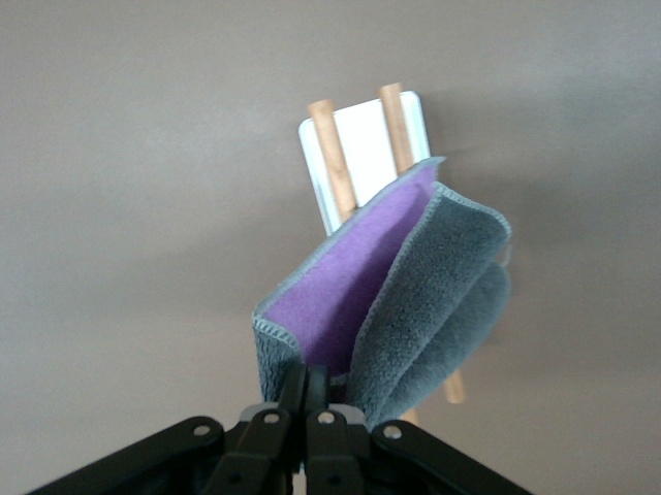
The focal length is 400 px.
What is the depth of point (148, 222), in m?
0.40
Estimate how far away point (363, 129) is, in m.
0.34
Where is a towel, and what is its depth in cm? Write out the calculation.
Position in the image: (373, 299)
Endpoints: (322, 243), (446, 373)
Apparent span = √((446 − 322)² + (373 − 243)²) = 180 px
True span ≈ 8.3 cm
Depth = focal length × true span / apparent span = 400 × 8.3 / 180 = 18.4 cm
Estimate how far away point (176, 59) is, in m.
0.35
